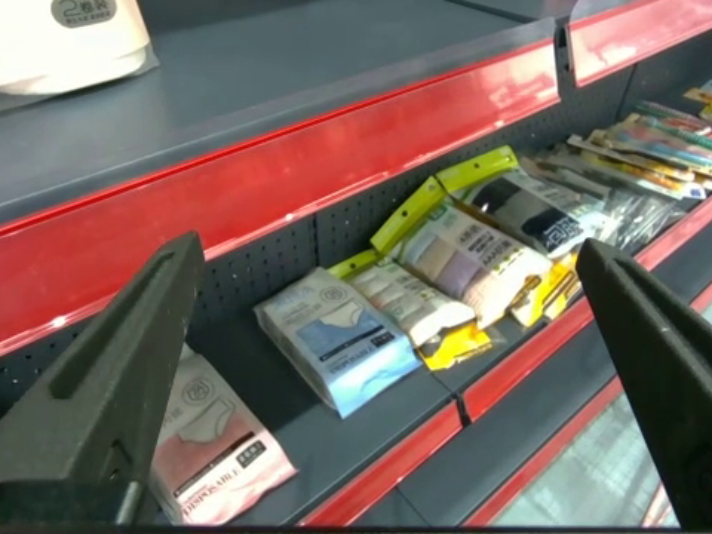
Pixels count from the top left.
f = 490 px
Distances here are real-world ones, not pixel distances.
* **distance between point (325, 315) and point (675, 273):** 110.2 cm
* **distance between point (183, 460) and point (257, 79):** 40.7 cm
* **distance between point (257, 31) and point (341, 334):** 38.5 cm
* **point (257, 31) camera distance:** 30.9 cm
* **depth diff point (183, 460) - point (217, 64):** 23.3 cm
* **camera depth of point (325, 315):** 64.4 cm
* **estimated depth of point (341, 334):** 61.3 cm
